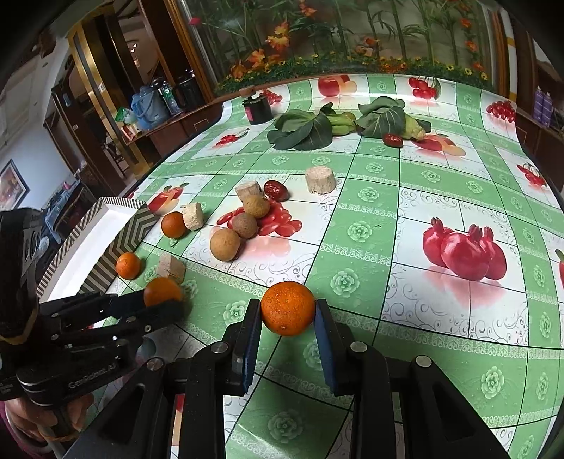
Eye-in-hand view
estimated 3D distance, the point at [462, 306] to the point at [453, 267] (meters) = 0.033
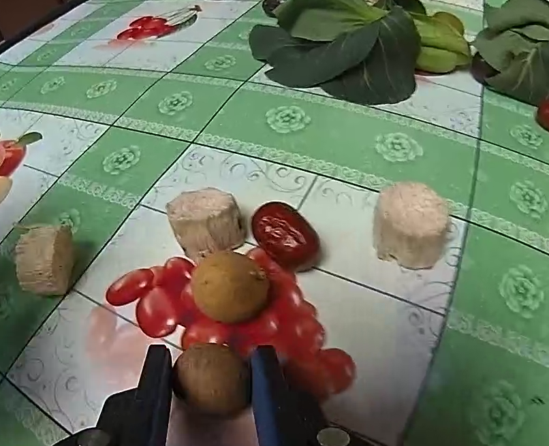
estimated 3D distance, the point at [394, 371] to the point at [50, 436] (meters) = 0.117
